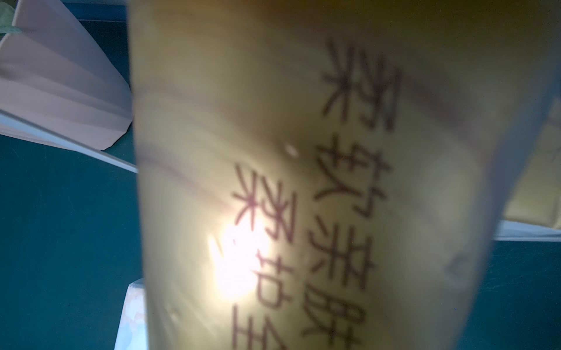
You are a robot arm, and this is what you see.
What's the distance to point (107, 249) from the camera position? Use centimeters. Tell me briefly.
The z-distance from the camera to point (107, 249) is 32.7 centimeters.
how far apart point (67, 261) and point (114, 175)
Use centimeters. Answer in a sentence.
Point (114, 175) lies at a distance from point (67, 261) of about 15.1 centimeters.
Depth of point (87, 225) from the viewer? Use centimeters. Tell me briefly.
The distance from the camera to point (87, 225) is 33.4 centimeters.
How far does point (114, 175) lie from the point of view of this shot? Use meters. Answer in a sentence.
From the viewpoint of this photo, point (114, 175) is 0.345 meters away.
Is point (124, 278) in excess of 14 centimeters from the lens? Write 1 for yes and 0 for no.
1
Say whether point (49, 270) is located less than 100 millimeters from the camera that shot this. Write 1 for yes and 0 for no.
0
